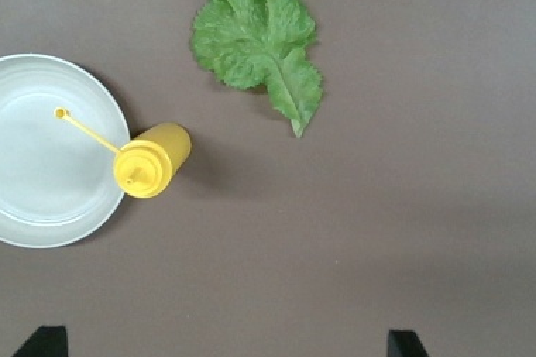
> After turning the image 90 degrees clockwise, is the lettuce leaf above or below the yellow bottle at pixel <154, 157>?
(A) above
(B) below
B
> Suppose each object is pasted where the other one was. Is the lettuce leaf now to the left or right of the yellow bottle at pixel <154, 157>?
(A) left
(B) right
A
